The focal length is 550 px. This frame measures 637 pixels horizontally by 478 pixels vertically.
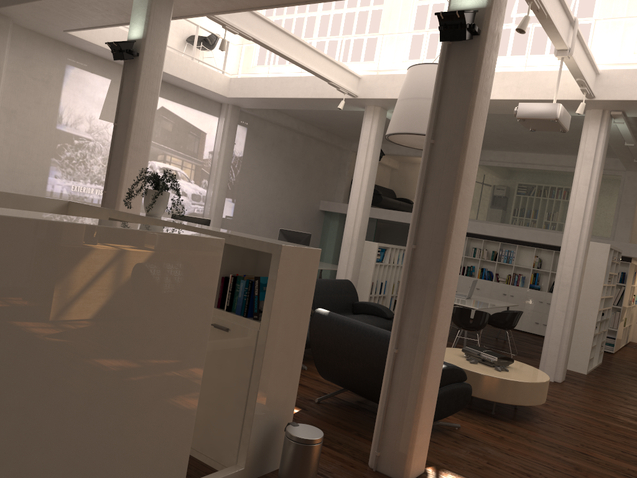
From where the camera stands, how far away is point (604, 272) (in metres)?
11.2

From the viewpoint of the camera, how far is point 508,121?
13.4 metres

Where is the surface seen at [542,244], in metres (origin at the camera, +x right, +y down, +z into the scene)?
(6.57, 0.16, 16.20)

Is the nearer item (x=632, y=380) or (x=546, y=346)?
(x=546, y=346)

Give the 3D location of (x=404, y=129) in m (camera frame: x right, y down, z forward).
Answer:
(1.27, -1.61, 8.14)

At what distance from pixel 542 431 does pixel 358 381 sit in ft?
8.91

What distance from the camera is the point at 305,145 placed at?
1892 centimetres

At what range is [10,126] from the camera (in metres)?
11.1

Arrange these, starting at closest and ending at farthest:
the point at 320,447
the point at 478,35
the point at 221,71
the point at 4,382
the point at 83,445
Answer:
the point at 4,382 < the point at 83,445 < the point at 320,447 < the point at 478,35 < the point at 221,71

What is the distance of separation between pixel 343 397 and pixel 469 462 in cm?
189

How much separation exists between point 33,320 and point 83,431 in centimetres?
76

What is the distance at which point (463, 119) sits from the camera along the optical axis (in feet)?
15.7

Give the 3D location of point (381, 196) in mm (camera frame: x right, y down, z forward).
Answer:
(2312, -1576, 20403)

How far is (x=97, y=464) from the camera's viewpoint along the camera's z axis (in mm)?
3225

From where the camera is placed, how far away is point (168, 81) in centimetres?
1382

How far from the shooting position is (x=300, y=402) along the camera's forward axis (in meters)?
6.54

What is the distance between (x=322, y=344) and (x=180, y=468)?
2821 millimetres

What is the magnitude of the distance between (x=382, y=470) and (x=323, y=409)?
1558 millimetres

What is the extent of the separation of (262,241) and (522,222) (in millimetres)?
14260

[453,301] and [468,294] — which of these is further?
[468,294]

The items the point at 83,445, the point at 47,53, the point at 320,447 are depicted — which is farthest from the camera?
the point at 47,53

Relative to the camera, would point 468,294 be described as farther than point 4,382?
Yes

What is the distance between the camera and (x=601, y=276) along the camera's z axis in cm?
1126
